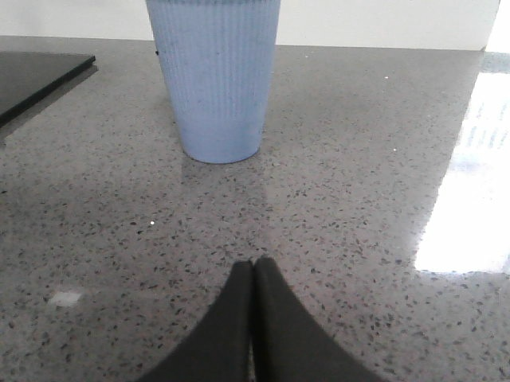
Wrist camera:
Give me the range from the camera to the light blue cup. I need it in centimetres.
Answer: Around 21.2 cm.
